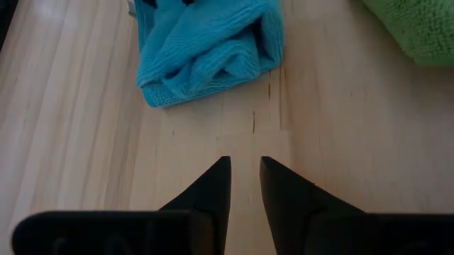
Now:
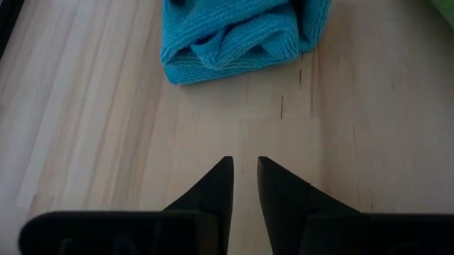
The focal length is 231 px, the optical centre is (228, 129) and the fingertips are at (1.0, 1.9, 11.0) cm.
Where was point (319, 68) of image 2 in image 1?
[286, 82]
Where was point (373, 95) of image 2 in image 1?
[335, 105]
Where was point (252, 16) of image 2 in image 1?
[211, 47]
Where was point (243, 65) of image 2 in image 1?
[213, 85]
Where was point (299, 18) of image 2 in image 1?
[258, 40]
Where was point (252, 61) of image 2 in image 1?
[220, 81]
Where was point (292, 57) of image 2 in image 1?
[255, 75]
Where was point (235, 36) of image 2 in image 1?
[198, 66]
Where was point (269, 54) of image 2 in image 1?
[232, 75]
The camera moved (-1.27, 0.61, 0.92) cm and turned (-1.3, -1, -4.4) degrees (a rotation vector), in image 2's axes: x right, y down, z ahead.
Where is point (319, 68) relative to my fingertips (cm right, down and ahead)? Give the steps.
Same point in image 1: (286, 82)
Lens distortion: small
With the camera's turn undone = (286, 82) rotated by (1.3, 1, 4.4) degrees = (294, 81)
Disparity in x = 294 - 319 = -25 px
Pixels from centre = 294 - 228 = 66 px
Depth = (focal length × move right - pixels from centre × move ahead) / disparity = (231 × (-1.27) - 66 × 0.92) / (-25) = (-293.37 - 60.72) / (-25) = -354.09 / (-25) = 14.2 cm
Right of the camera = (x - centre x) × depth / focal length = (319 - 228) × 14.2 / 231 = 5.6 cm
Down from the camera = (y - centre y) × depth / focal length = (68 - 129) × 14.2 / 231 = -3.7 cm
Offset = (right, down, depth) - fingertips = (5.6, -3.7, 14.2) - (1.0, 1.9, 11.0) = (4.6, -5.6, 3.2) cm
Between the fingers? no
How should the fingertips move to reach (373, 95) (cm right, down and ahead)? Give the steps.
Same point in image 1: (335, 105)
Lens distortion: small
With the camera's turn undone = (335, 105) rotated by (1.3, 1, 4.4) degrees = (342, 108)
Disparity in x = 342 - 373 = -31 px
Pixels from centre = 342 - 228 = 114 px
Depth = (focal length × move right - pixels from centre × move ahead) / disparity = (231 × (-1.27) - 114 × 0.92) / (-31) = (-293.37 - 104.88) / (-31) = -398.25 / (-31) = 12.8 cm
Right of the camera = (x - centre x) × depth / focal length = (373 - 228) × 12.8 / 231 = 8.0 cm
Down from the camera = (y - centre y) × depth / focal length = (95 - 129) × 12.8 / 231 = -1.9 cm
Offset = (right, down, depth) - fingertips = (8.0, -1.9, 12.8) - (1.0, 1.9, 11.0) = (7.0, -3.8, 1.8) cm
Between the fingers? no
